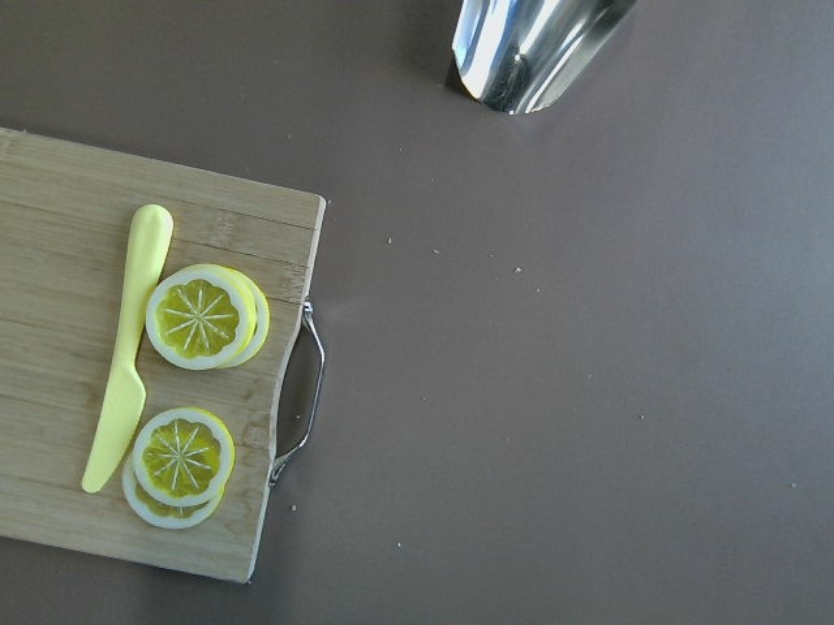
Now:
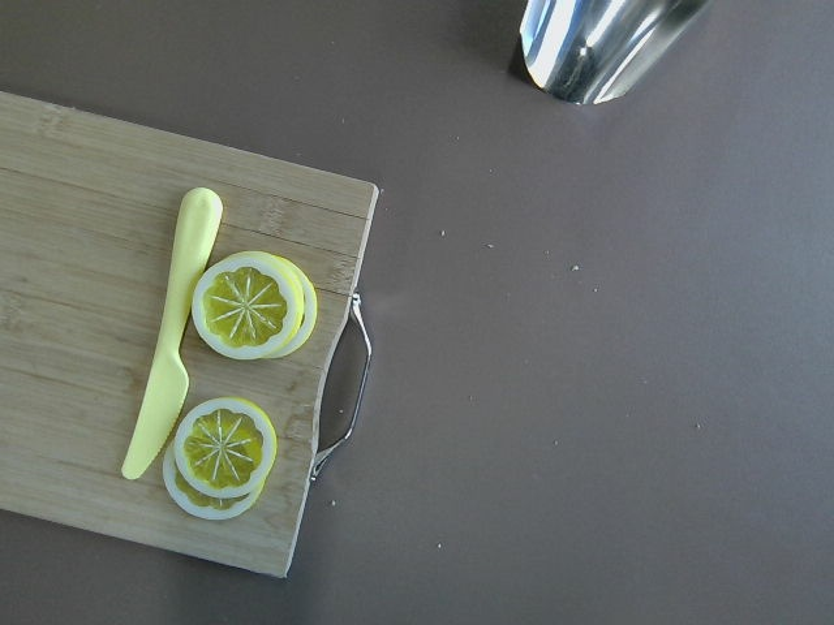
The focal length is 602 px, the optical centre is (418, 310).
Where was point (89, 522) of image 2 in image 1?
[51, 537]
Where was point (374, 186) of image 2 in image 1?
[321, 198]
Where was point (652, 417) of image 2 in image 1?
[597, 410]
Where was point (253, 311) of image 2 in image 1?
[206, 322]
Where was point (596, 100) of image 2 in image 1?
[528, 110]
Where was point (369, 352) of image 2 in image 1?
[322, 358]
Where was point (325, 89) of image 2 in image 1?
[270, 106]
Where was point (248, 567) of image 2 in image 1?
[211, 574]
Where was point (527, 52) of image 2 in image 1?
[461, 63]
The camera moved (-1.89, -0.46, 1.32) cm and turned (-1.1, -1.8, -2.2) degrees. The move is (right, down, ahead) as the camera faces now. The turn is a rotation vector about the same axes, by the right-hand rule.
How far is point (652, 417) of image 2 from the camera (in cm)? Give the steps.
In image 1: (597, 410)
Lens distortion: small
Without the rotation = (597, 410) rotated by (1.1, 1.8, 2.2) degrees = (613, 406)
Disparity in x = 613 - 652 = -39 px
Pixels from centre = 613 - 418 = 195 px
Depth = (focal length · move right - pixels from centre · move ahead) / disparity = (602 · (-1.89) - 195 · 1.32) / (-39) = (-1137.78 - 257.4) / (-39) = -1395.18 / (-39) = 35.8 cm
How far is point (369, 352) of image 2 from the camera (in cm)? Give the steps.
In image 1: (322, 358)
Lens distortion: small
Without the rotation = (322, 358) rotated by (1.1, 1.8, 2.2) degrees = (340, 343)
Disparity in x = 340 - 369 = -29 px
Pixels from centre = 340 - 418 = -78 px
Depth = (focal length · move right - pixels from centre · move ahead) / disparity = (602 · (-1.89) - (-78) · 1.32) / (-29) = (-1137.78 - (-102.96)) / (-29) = -1034.82 / (-29) = 35.7 cm
